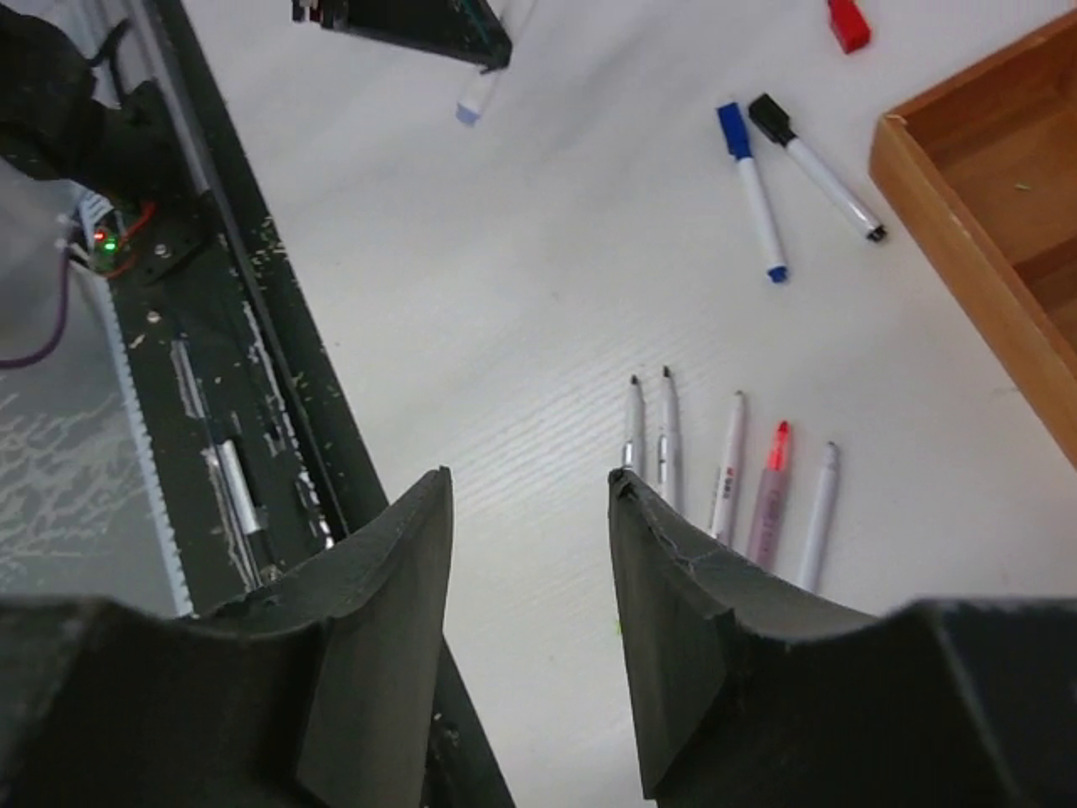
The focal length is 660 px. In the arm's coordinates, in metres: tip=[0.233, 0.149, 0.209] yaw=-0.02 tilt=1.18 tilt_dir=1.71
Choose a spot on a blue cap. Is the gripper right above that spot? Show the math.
Blue cap: pixel (731, 118)
Spot straight below the gripper: (674, 536)
Gap right in the image: about 0.047 m
Gap up in the image: about 0.223 m
Image right, in the arm's axes = (cos(yaw), sin(yaw)) = (cos(-0.02), sin(-0.02)) = (1.000, -0.020)
Image up, in the arm's axes = (-sin(yaw), cos(yaw)) = (0.020, 1.000)
Move = gap right * image right + gap up * image up = 0.047 * (1.000, -0.020) + 0.223 * (0.020, 1.000) = (0.051, 0.222) m
Goal = tip + move = (0.233, 0.149) + (0.051, 0.222) = (0.284, 0.371) m
Distance to move = sqrt(0.051^2 + 0.222^2) = 0.228 m
Lined up (within 0.02 m)? 0.228 >= 0.02, so no
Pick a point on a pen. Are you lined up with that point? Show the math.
Pen: pixel (771, 118)
Spot straight below the gripper: (674, 536)
Gap right in the image: about 0.067 m
Gap up in the image: about 0.218 m
Image right, in the arm's axes = (cos(yaw), sin(yaw)) = (cos(-0.02), sin(-0.02)) = (1.000, -0.020)
Image up, in the arm's axes = (-sin(yaw), cos(yaw)) = (0.020, 1.000)
Move = gap right * image right + gap up * image up = 0.067 * (1.000, -0.020) + 0.218 * (0.020, 1.000) = (0.071, 0.217) m
Goal = tip + move = (0.233, 0.149) + (0.071, 0.217) = (0.304, 0.366) m
Distance to move = sqrt(0.071^2 + 0.217^2) = 0.228 m
Lined up (within 0.02 m)? 0.228 >= 0.02, so no
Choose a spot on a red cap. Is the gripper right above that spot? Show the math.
Red cap: pixel (850, 26)
Spot straight below the gripper: (674, 536)
Gap right in the image: about 0.112 m
Gap up in the image: about 0.264 m
Image right, in the arm's axes = (cos(yaw), sin(yaw)) = (cos(-0.02), sin(-0.02)) = (1.000, -0.020)
Image up, in the arm's axes = (-sin(yaw), cos(yaw)) = (0.020, 1.000)
Move = gap right * image right + gap up * image up = 0.112 * (1.000, -0.020) + 0.264 * (0.020, 1.000) = (0.117, 0.262) m
Goal = tip + move = (0.233, 0.149) + (0.117, 0.262) = (0.350, 0.411) m
Distance to move = sqrt(0.117^2 + 0.262^2) = 0.287 m
Lined up (within 0.02 m)? 0.287 >= 0.02, so no
